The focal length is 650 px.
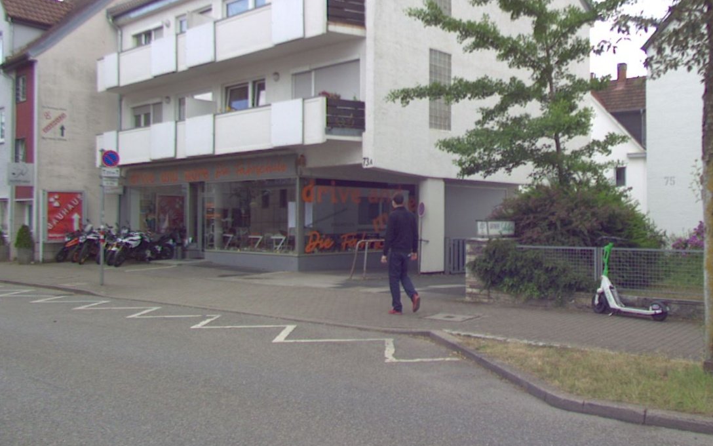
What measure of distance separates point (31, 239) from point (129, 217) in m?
3.22

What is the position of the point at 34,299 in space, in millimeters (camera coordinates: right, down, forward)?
(-6797, 1579, 15255)

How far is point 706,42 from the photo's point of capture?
573cm

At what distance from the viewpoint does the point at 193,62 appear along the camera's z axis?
20.9 meters

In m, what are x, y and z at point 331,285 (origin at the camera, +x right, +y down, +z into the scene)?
(-0.50, 1.34, 14.78)

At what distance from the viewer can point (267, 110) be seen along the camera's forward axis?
18302 millimetres

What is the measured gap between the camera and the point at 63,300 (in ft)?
48.9

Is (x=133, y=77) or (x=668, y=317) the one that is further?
(x=133, y=77)

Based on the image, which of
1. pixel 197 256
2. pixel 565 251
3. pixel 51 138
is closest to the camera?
pixel 565 251

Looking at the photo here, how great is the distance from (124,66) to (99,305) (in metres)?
13.0

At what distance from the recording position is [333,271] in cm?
1947

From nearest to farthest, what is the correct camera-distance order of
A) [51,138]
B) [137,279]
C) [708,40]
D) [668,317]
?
[708,40]
[668,317]
[137,279]
[51,138]

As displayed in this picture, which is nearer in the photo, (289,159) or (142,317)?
(142,317)

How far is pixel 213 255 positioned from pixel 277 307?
10.6 metres

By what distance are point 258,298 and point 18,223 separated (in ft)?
58.5

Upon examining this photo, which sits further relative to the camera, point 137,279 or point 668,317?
point 137,279

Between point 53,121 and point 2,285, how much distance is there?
27.3 ft

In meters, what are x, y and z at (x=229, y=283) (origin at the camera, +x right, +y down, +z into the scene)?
(-2.96, 1.40, 16.36)

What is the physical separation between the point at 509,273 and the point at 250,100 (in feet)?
41.5

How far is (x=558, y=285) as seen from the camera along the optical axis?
10.2 meters

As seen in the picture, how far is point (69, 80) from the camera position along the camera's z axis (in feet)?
85.7

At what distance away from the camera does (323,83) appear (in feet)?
60.9

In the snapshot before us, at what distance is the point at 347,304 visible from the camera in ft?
38.8
